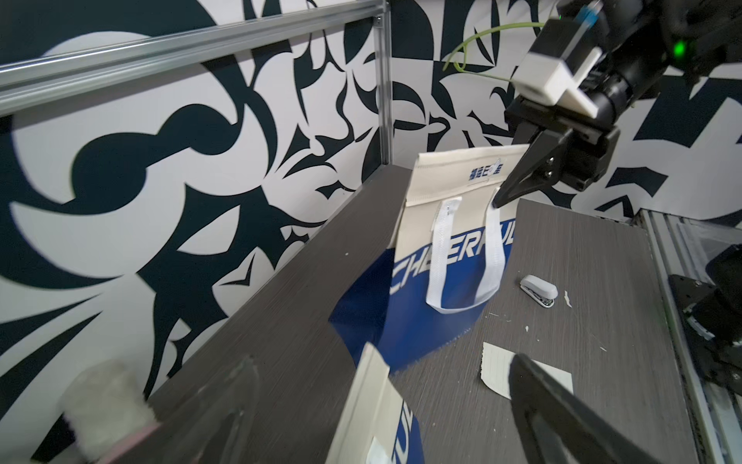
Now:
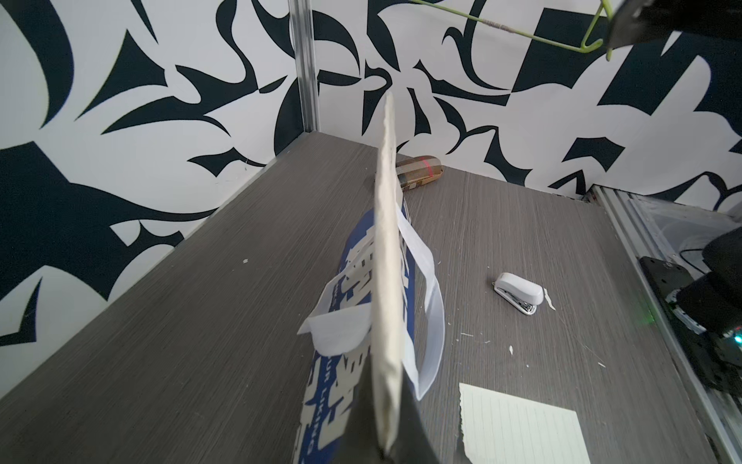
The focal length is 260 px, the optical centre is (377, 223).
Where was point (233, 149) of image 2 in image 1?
[338, 181]
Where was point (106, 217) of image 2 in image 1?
[279, 223]
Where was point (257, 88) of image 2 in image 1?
[354, 139]
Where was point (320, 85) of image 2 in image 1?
[395, 130]
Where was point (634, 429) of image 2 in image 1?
[618, 392]
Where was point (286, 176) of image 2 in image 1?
[370, 197]
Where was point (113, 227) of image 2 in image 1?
[280, 229]
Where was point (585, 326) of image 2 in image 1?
[596, 321]
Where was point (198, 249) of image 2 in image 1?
[318, 245]
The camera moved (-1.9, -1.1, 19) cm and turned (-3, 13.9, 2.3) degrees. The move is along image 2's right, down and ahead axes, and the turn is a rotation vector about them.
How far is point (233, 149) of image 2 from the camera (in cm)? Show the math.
Match in image 1: (338, 181)
Lens distortion: small
Without the rotation = (338, 181) rotated by (3, -13.9, -2.3) degrees = (267, 166)
Parallax in x = 267 - 233 = 34 px
Pixels from centre = 267 - 377 = -110 px
Depth = (focal length · move right - pixels from centre · move ahead) / parallax = (260 · (-1.9) - (-110) · 19) / 34 = (-494 - (-2090)) / 34 = 1596 / 34 = 46.9 cm
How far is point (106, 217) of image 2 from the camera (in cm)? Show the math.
Match in image 1: (279, 223)
Lens distortion: small
Without the rotation = (279, 223) rotated by (3, -13.9, -2.3) degrees = (198, 214)
Parallax in x = 198 - 106 = 92 px
Pixels from centre = 198 - 377 = -179 px
Depth = (focal length · move right - pixels from centre · move ahead) / parallax = (260 · (-1.9) - (-179) · 19) / 92 = (-494 - (-3401)) / 92 = 2907 / 92 = 31.6 cm
